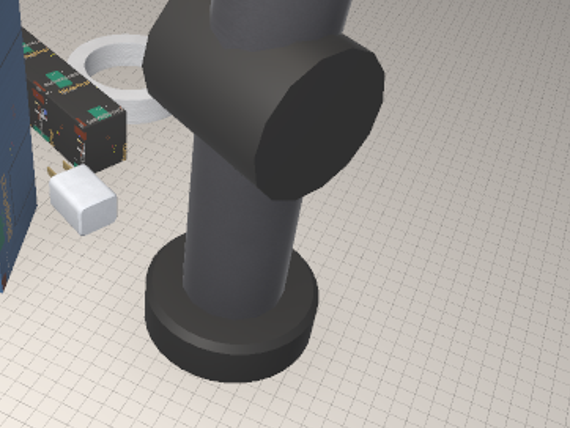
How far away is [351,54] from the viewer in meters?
0.353

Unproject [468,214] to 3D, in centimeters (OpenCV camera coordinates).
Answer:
(13.8, 0.1, 62.1)

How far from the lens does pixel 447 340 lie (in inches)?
20.61

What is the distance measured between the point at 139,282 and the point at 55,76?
191 millimetres

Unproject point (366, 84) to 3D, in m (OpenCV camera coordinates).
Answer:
(0.037, -0.060, 0.375)

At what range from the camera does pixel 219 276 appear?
44.2cm

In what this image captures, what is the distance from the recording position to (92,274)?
0.520m

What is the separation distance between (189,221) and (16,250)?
0.149 metres

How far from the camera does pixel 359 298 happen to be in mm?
540

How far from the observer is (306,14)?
0.342 meters

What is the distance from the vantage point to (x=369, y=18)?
0.839 meters

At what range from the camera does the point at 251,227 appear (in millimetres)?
416

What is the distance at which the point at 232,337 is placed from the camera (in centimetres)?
45.4

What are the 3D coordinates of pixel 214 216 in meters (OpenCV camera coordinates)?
(-0.037, 0.001, 0.416)
